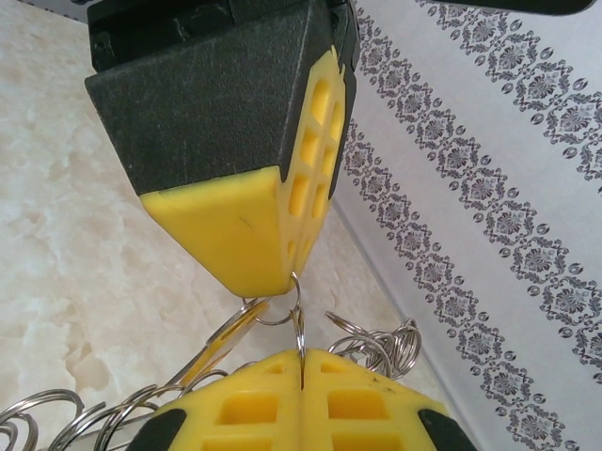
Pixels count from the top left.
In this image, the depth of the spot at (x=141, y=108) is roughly 0.08 m.
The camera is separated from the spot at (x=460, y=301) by 0.55 m.
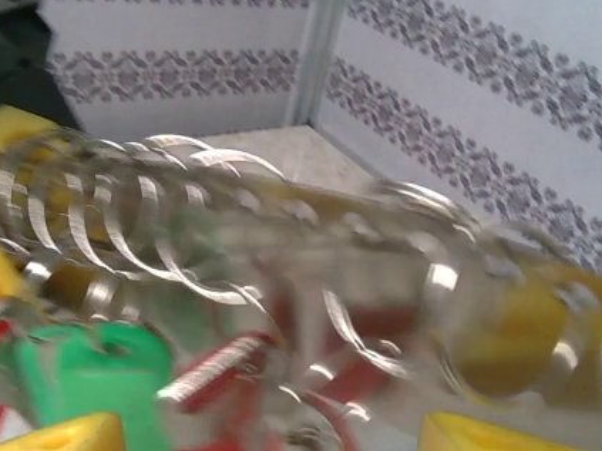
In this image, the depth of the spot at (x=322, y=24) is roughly 0.86 m.
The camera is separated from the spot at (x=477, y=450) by 0.08 m.
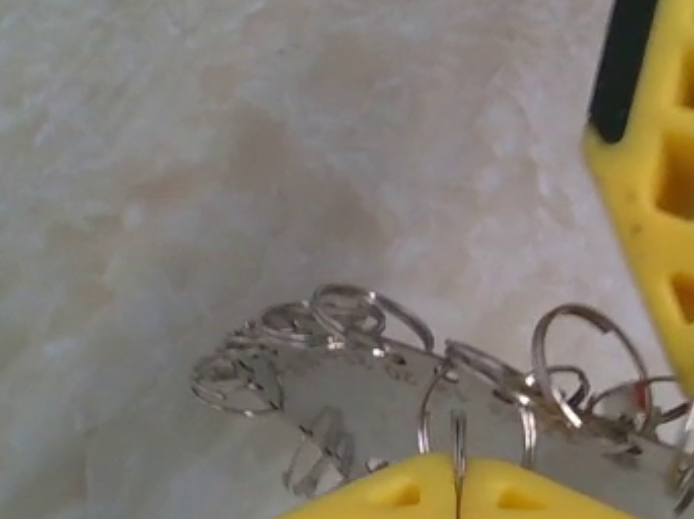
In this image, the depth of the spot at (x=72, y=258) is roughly 0.43 m.
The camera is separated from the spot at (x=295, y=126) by 0.46 m.
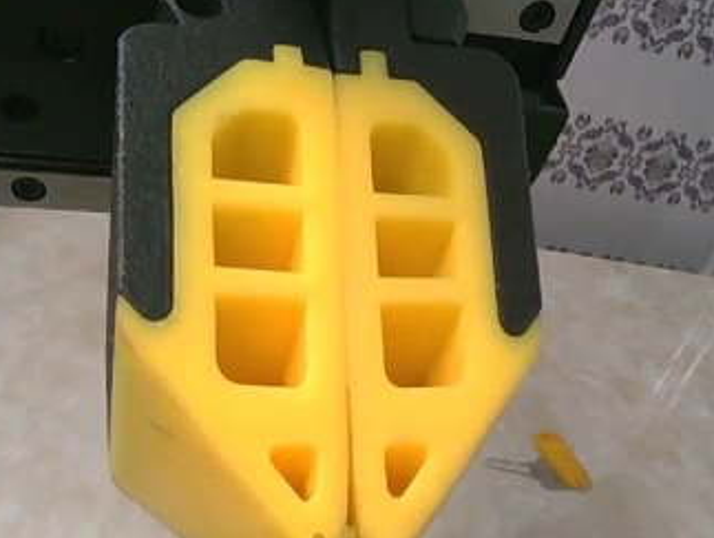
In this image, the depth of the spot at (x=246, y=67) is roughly 0.11 m.
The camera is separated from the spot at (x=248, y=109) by 0.11 m.
